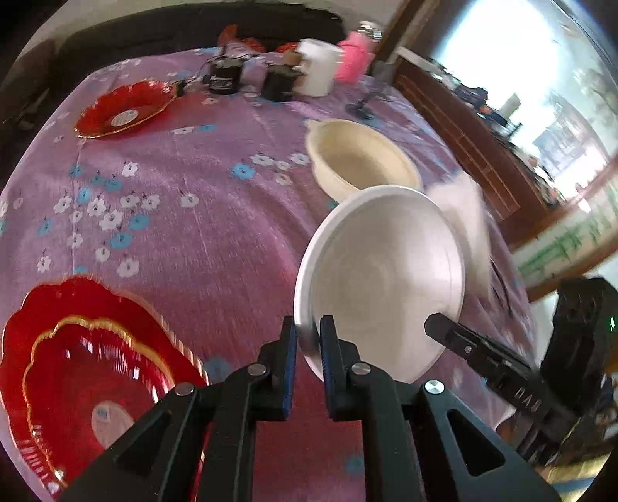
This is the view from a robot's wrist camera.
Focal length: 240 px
Check which of point (326, 444) and point (193, 167) is farther from the camera.
My answer is point (193, 167).
Measure the straight-line distance from point (347, 321) to point (478, 319).
Around 9.8 inches, point to point.
Is the distance from the camera to point (458, 278) smaller than the distance from the camera to point (199, 376)? Reply YES or NO.
NO
